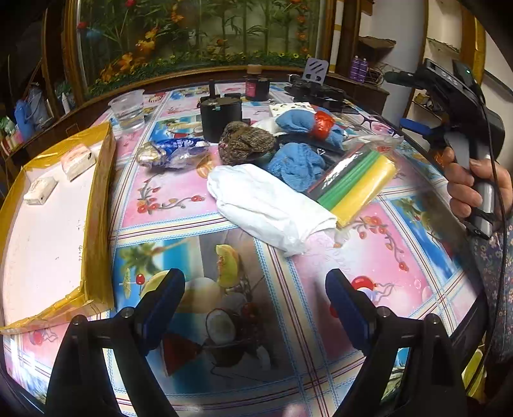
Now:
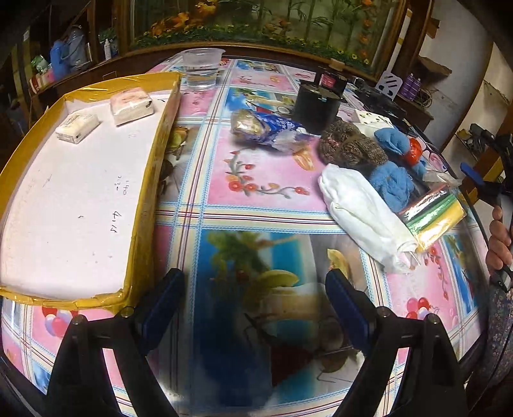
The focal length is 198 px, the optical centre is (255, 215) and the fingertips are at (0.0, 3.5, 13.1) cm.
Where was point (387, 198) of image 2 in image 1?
[287, 179]
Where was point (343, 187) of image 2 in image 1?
[225, 183]
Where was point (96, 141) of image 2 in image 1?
[56, 198]
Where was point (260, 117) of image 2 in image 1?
[158, 145]
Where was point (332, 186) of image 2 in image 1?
[217, 186]
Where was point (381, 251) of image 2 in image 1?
[271, 236]
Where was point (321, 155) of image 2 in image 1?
[221, 160]
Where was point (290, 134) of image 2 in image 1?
[184, 151]
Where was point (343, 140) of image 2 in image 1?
[229, 140]
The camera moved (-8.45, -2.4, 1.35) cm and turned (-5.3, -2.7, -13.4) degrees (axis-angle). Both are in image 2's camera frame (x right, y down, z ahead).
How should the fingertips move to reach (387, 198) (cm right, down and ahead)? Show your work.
Same point in image 1: (287, 179)
Lens distortion: too large to triangulate
Depth by eye ≈ 16.7 cm
Right of the camera ≈ 13.3 cm
Down from the camera ≈ -1.8 cm
Offset = (right, down, depth) - fingertips = (13.3, -1.8, 16.7) - (0.0, 3.5, 13.1) = (13.3, -5.3, 3.6) cm
Would closing now pinch that exact spot? no
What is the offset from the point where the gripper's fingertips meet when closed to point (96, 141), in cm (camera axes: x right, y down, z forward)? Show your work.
Same point in image 1: (56, 198)
Lens distortion: too large to triangulate
Depth by eye ≈ 16.9 cm
Right of the camera ≈ -19.5 cm
Down from the camera ≈ -9.0 cm
Offset = (right, down, depth) - fingertips = (-19.5, -9.0, 16.9) - (0.0, 3.5, 13.1) = (-19.5, -12.5, 3.8) cm
Would closing now pinch that exact spot? no
